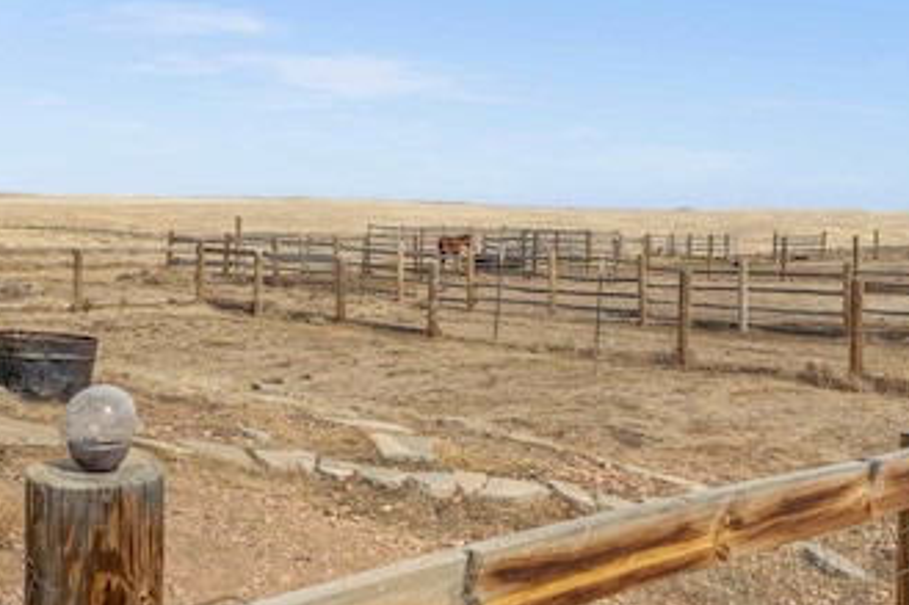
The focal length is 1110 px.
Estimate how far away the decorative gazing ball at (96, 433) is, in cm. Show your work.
Opposite edges: (100, 383), (100, 474)
True size ≈ 13.5 cm
Size in the image = 474 − 383 = 91 px
Depth = focal length × true size ÷ size in the image = 1110 × 13.5 ÷ 91 = 164.7 cm
